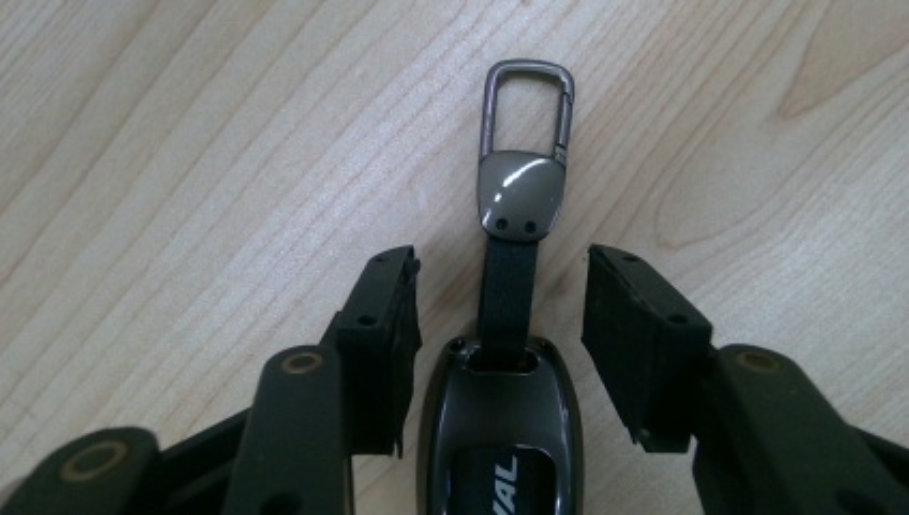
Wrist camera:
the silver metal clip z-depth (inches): 4.3
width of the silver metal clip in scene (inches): 0.8
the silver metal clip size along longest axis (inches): 1.7
